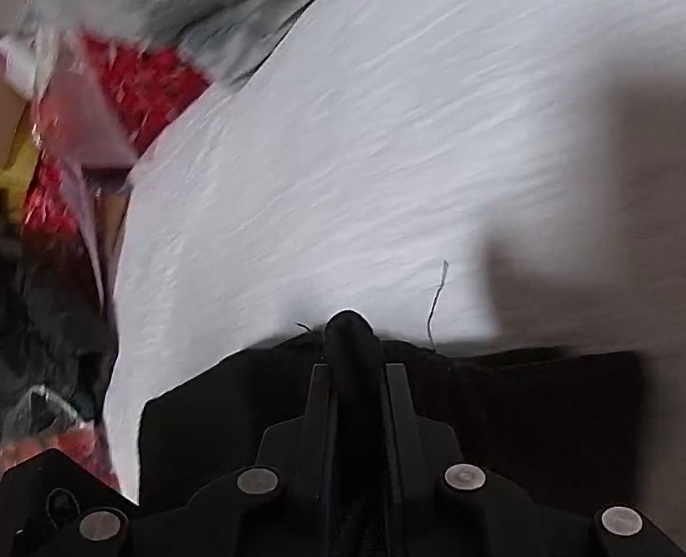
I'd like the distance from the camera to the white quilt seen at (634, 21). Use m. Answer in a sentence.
The white quilt seen at (634, 21) is at a depth of 0.166 meters.
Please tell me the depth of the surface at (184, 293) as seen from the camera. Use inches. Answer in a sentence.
From where the picture was taken, the surface at (184, 293) is about 20.0 inches away.
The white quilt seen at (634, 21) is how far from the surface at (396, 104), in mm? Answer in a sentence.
In the real scene, the surface at (396, 104) and the white quilt seen at (634, 21) are separated by 146 millimeters, point to point.
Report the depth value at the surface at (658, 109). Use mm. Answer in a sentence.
Relative to the camera, the surface at (658, 109) sits at a depth of 157 millimeters.
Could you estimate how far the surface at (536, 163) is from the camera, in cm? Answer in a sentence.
The camera sees the surface at (536, 163) at a depth of 20.2 centimeters.
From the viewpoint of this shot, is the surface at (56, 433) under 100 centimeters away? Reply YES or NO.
YES
